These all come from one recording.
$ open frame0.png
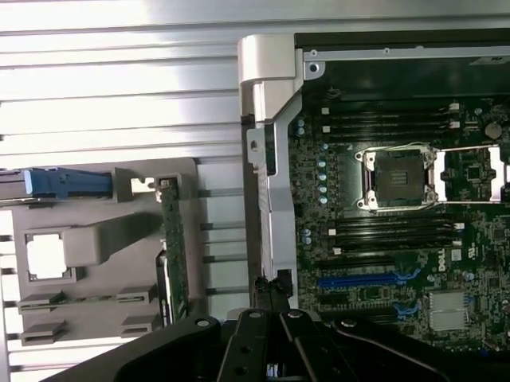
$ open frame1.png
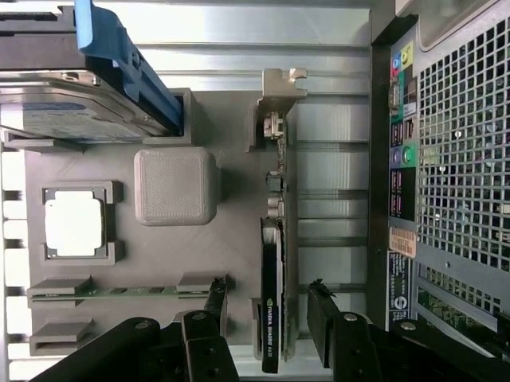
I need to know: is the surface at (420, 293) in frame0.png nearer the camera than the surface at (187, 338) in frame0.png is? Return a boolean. false
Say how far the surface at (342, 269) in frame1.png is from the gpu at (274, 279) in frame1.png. 10.4 cm
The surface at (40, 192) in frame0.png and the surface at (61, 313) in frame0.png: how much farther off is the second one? 15.2 cm
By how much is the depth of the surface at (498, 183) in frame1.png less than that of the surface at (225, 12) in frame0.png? 22.9 cm
